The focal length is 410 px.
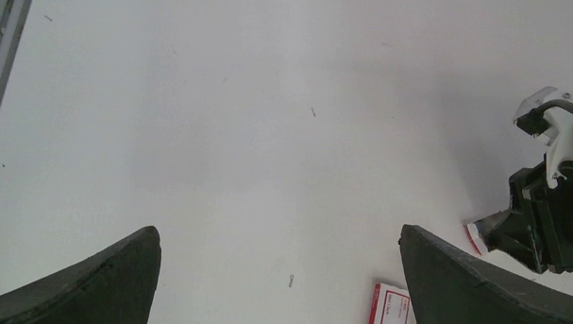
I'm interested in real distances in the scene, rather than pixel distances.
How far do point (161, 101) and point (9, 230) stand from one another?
0.202 metres

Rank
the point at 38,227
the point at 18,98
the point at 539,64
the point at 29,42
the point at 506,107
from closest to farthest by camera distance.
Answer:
the point at 38,227
the point at 18,98
the point at 29,42
the point at 506,107
the point at 539,64

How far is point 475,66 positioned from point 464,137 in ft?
0.384

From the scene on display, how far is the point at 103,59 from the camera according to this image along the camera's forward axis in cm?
48.4

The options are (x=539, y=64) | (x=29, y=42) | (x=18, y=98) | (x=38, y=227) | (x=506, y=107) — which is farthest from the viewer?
(x=539, y=64)

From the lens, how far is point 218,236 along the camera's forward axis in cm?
41.0

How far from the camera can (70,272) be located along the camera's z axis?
98 mm

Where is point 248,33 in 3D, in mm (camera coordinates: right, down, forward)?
(-48, -162, 529)

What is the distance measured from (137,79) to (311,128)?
0.210 m

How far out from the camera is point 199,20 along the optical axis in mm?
528

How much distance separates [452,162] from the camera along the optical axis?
1.595 feet

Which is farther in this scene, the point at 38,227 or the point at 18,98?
the point at 18,98

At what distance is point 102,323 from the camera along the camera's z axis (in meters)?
0.098

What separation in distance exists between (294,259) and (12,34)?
0.431 meters

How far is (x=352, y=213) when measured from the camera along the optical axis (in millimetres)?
441

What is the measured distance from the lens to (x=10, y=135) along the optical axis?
1.407 ft

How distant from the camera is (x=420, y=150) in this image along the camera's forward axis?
48.7 cm

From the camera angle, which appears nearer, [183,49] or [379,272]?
[379,272]

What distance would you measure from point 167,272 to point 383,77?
349 mm

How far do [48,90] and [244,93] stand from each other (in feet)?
0.713

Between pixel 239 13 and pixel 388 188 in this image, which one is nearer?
pixel 388 188

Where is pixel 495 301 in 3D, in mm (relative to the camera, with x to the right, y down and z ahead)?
(43, 29, 82)

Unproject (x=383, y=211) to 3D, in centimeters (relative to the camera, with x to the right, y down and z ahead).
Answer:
(10.7, 5.5, 44.6)
